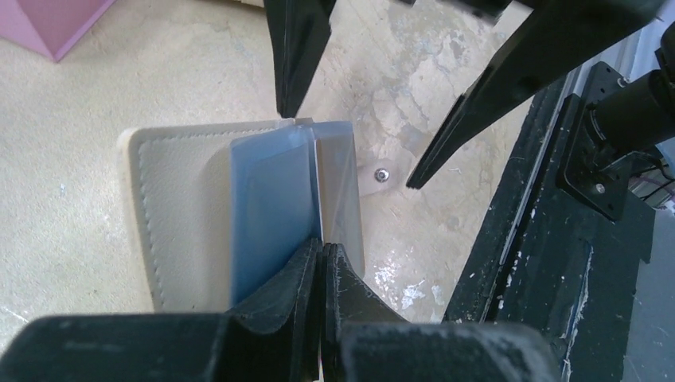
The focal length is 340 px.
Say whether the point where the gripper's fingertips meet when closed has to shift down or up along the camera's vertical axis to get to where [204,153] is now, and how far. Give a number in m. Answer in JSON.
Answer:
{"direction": "up", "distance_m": 0.035}

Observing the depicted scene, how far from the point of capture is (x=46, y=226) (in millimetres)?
184

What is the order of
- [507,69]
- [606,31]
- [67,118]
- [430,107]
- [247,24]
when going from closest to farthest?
[606,31], [507,69], [67,118], [247,24], [430,107]

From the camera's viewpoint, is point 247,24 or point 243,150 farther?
point 247,24

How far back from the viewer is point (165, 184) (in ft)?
0.297

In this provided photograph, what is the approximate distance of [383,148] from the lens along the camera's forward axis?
273 mm

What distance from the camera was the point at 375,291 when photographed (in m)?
0.231

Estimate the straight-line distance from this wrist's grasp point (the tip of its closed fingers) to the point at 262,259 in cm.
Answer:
4.3

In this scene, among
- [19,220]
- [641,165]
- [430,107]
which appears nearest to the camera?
[19,220]

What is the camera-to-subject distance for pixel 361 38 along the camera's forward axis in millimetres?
306

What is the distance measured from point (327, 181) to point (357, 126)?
0.125 metres

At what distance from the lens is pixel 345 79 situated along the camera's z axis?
0.284 m

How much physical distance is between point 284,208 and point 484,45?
33.5 cm

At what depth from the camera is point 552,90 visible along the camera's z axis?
371 millimetres

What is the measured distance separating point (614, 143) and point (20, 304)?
470 millimetres

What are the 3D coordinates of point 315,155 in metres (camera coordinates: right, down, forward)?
(-0.011, -0.015, 0.142)

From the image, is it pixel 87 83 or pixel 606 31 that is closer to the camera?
pixel 606 31

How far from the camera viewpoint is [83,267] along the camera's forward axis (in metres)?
0.183

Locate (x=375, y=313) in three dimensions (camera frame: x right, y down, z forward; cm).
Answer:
(0.7, 2.7, 7.6)

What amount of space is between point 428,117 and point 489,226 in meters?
0.105

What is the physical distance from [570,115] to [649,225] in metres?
0.131

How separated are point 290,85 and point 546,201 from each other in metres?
0.258

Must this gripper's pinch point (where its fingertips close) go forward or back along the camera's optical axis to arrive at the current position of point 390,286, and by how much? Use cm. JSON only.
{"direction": "forward", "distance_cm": 8.7}

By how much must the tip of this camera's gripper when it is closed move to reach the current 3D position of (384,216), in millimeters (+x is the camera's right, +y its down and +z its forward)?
(38, -7, 104)

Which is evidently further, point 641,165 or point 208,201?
point 641,165

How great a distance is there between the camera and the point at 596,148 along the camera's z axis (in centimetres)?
33.8

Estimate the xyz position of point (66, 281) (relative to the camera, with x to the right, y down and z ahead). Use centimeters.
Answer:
(-14.5, 4.7, 17.8)
